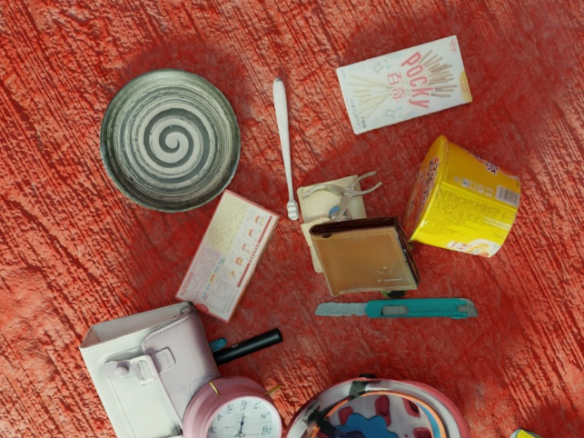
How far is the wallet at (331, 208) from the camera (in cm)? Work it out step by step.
Opposite edges: (321, 182), (321, 272)
Physical size ~ 11.6 cm
Size in the image = 272 - 182 = 90 px
Focal length ~ 830 px
Distance = focal length * physical size / size in the image = 830 * 11.6 / 90 = 107.0 cm
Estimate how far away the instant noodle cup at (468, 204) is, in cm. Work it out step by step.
Opposite edges: (445, 136), (410, 240)
Physical size ~ 13.5 cm
Size in the image = sqrt((445 - 410)**2 + (240 - 136)**2) = 110 px
Distance = focal length * physical size / size in the image = 830 * 13.5 / 110 = 101.9 cm
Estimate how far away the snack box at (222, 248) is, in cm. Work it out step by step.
Opposite edges: (253, 202), (200, 309)
Physical size ~ 15.5 cm
Size in the image = sqrt((253 - 200)**2 + (309 - 202)**2) = 119 px
Distance = focal length * physical size / size in the image = 830 * 15.5 / 119 = 108.1 cm
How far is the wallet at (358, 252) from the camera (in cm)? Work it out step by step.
Opposite edges: (316, 254), (411, 254)
Physical size ~ 11.6 cm
Size in the image = 411 - 316 = 95 px
Distance = focal length * physical size / size in the image = 830 * 11.6 / 95 = 101.3 cm
